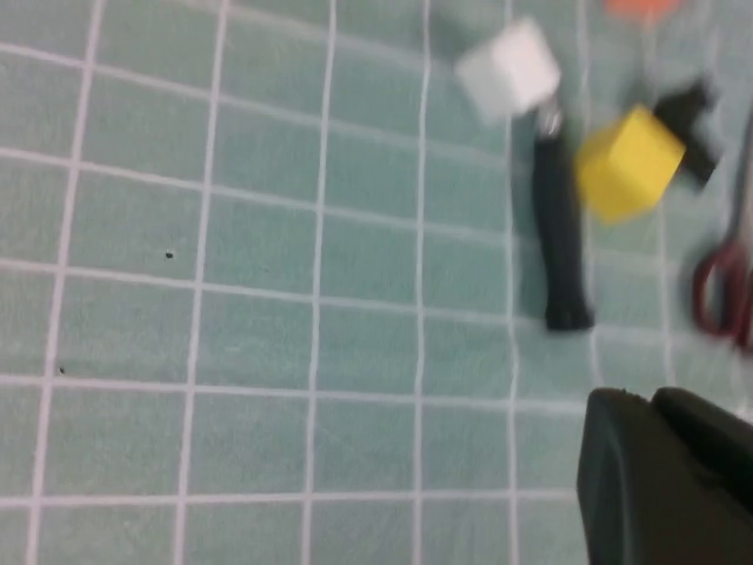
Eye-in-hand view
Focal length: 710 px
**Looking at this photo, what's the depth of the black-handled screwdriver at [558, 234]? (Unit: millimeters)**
~336 millimeters

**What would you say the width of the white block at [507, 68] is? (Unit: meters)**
~0.044 meters

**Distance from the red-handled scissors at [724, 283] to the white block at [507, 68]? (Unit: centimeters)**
~18.0 centimeters

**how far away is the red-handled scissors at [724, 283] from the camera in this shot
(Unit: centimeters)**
~39.7 centimeters

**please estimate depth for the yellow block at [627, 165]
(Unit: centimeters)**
~34.5 centimeters

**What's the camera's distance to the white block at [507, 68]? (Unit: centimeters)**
~32.1 centimeters

